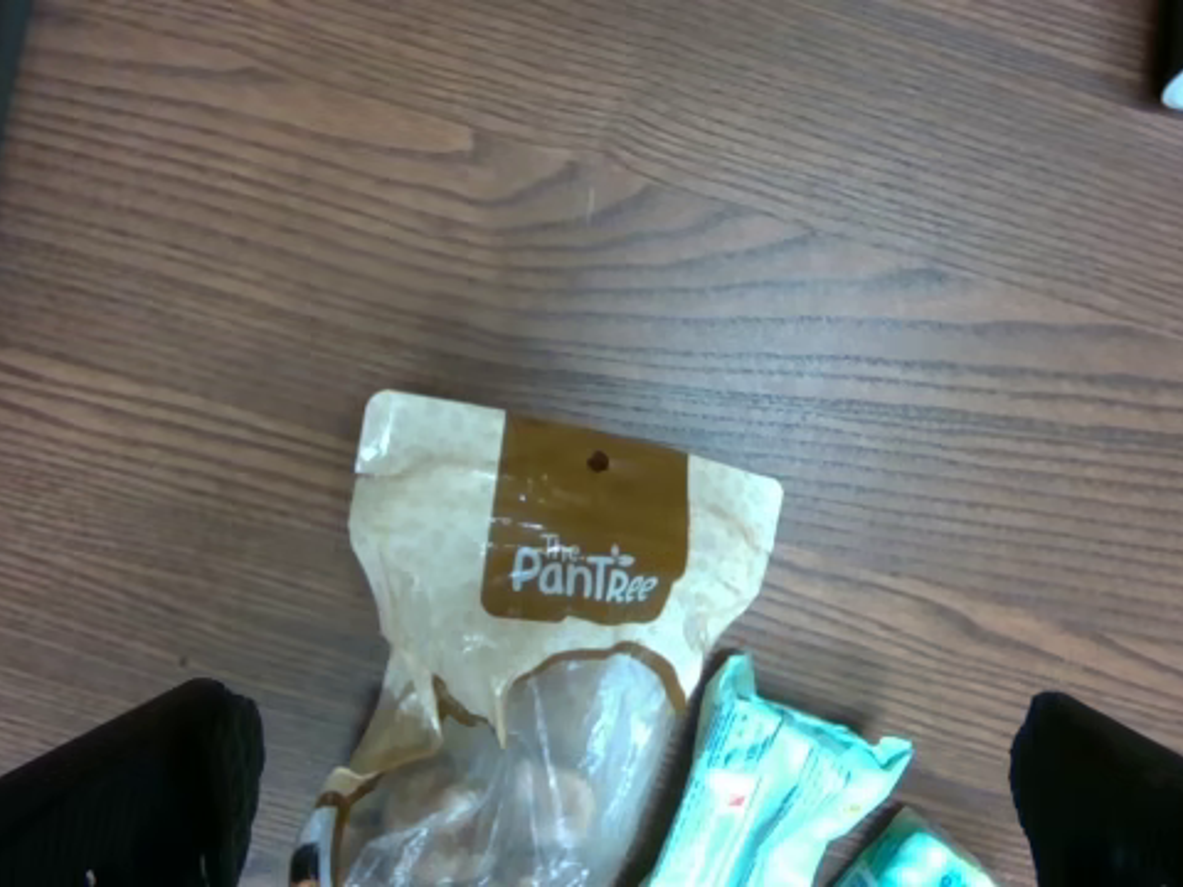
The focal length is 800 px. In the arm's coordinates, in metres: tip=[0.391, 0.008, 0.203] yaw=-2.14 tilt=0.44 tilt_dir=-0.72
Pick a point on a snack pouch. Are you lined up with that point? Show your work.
Snack pouch: pixel (563, 543)
Where the gripper would land: (588, 543)
Offset right in the picture ≈ -0.009 m
Offset up in the picture ≈ 0.000 m
Picture right, in the arm's axes = (cos(yaw), sin(yaw)) = (cos(-2.14), sin(-2.14)) = (-0.539, -0.842)
Picture up, in the arm's axes = (-sin(yaw), cos(yaw)) = (0.842, -0.539)
Move = offset right × picture right + offset up × picture up = -0.009 × (-0.539, -0.842) + 0.000 × (0.842, -0.539) = (0.005, 0.008) m
New position = tip + move = (0.391, 0.008) + (0.005, 0.008) = (0.396, 0.016) m
Length of the move = √(0.005² + 0.008²) = 0.009 m
Lined up (within 0.02 m)? 0.009 < 0.02, so yes
